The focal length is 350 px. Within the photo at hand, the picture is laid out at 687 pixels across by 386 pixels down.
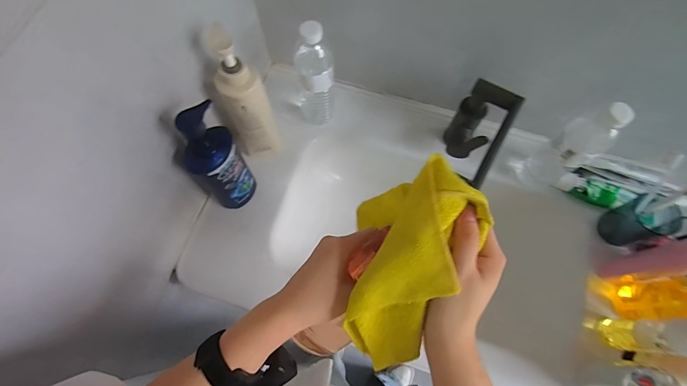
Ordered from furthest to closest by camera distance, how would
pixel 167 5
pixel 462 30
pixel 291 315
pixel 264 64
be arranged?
pixel 264 64, pixel 462 30, pixel 167 5, pixel 291 315

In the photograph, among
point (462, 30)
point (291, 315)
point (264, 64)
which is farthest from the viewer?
point (264, 64)

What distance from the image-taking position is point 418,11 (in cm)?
62.2

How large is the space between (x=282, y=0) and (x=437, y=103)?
33.7cm

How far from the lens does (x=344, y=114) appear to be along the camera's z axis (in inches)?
27.24

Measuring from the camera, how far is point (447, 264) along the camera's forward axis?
0.28 metres

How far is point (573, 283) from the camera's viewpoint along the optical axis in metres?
0.60

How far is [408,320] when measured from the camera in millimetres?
304

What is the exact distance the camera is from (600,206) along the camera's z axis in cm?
61.5

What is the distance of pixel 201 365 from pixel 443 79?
1.974 feet

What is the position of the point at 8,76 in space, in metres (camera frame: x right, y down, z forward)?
(-0.258, -0.090, 0.270)

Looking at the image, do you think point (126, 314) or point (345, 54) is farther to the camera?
point (345, 54)

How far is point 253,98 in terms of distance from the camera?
1.682 ft

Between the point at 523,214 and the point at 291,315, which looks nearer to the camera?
the point at 291,315

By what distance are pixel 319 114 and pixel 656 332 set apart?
1.998 ft

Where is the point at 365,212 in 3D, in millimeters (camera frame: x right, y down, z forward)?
(25, 23, 410)

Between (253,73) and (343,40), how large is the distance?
0.759 ft

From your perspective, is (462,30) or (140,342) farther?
(462,30)

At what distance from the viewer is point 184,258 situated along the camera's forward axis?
0.61 meters

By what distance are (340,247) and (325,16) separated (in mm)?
457

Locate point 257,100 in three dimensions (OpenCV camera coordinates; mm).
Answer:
(-129, -138, 526)

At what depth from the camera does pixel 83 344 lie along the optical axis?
448 millimetres

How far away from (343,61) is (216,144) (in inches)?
12.52
